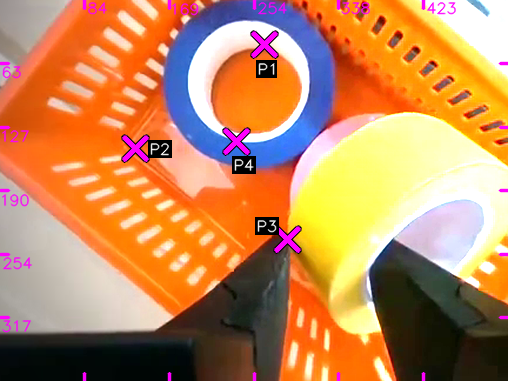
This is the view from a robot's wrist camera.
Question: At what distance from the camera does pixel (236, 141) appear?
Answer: 141 mm

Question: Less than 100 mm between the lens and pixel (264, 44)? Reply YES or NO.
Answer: NO

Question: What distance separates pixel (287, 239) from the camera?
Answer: 103 mm

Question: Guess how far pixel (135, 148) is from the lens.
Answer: 173 mm

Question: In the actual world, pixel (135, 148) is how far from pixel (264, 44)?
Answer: 71 mm

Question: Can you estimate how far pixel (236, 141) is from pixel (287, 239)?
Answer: 51 mm

